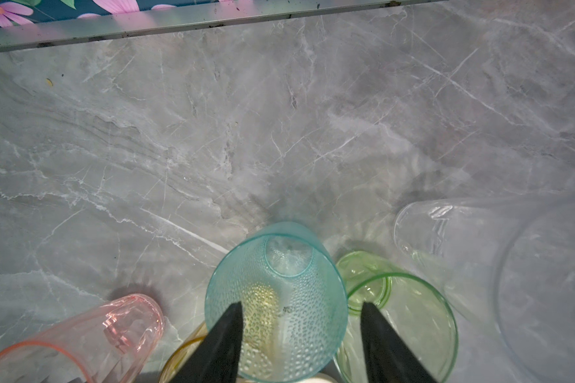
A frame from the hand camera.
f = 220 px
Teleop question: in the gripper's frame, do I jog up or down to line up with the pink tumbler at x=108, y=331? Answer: Down.
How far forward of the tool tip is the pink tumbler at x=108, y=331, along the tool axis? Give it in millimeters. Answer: About 54 mm.
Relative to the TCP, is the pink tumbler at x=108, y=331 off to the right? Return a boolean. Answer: False
